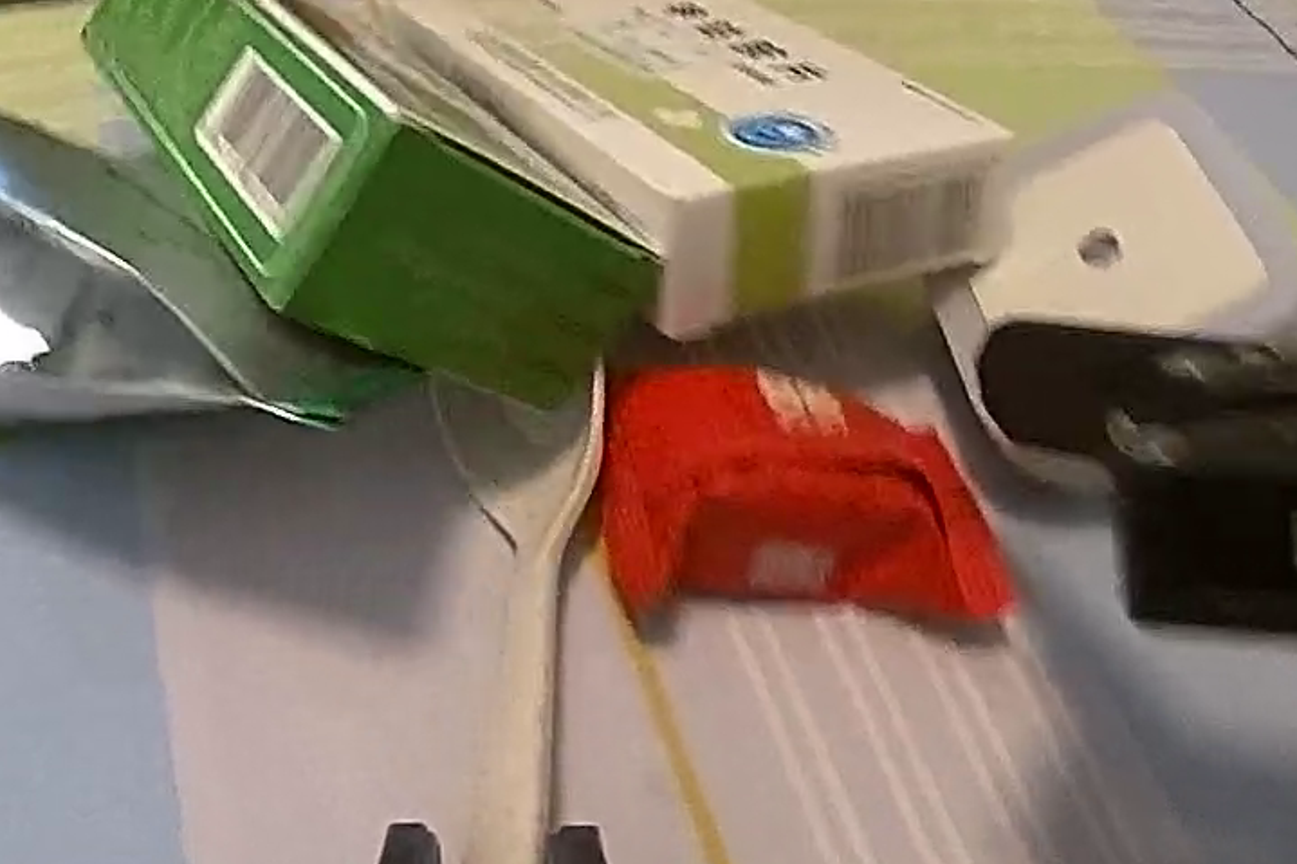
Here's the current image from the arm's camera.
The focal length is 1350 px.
Please estimate the real-world length of the red sachet seen at [742, 478], taking its longest visible dimension.
[1] 22.3 centimeters
[2] 5.9 centimeters
[3] 43.4 centimeters
[4] 11.5 centimeters
Answer: 2
Is the red sachet seen at [742, 478] farther from the camera than the green carton seen at [381, 210], or is it the other way around?
[1] the red sachet
[2] the green carton
Answer: 1
Ignore everything else; how wide is the red sachet seen at [742, 478]?
[1] 11.4 centimeters
[2] 20.9 centimeters
[3] 6.3 centimeters
[4] 3.4 centimeters
Answer: 4
